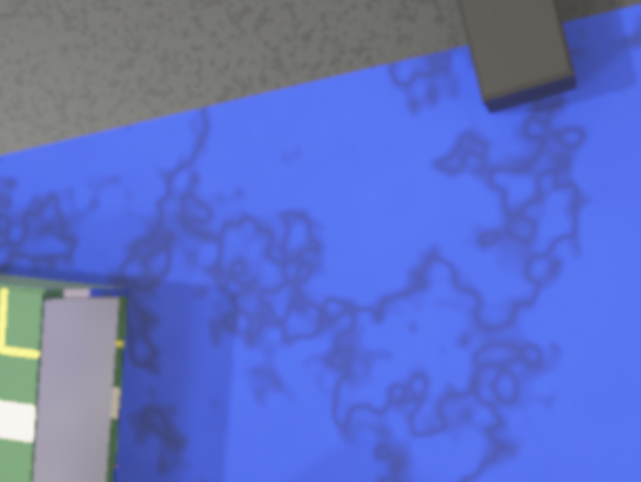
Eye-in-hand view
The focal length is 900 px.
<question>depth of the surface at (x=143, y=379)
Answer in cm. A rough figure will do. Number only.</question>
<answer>23</answer>
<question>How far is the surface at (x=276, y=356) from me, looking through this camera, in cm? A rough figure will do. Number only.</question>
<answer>22</answer>
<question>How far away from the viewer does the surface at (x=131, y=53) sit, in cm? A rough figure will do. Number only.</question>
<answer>24</answer>
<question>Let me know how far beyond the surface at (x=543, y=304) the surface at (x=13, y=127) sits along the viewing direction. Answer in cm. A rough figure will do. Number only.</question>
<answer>5</answer>
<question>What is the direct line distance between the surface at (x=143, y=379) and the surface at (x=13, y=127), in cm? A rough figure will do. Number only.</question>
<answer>7</answer>
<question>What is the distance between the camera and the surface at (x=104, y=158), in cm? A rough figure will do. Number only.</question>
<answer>24</answer>
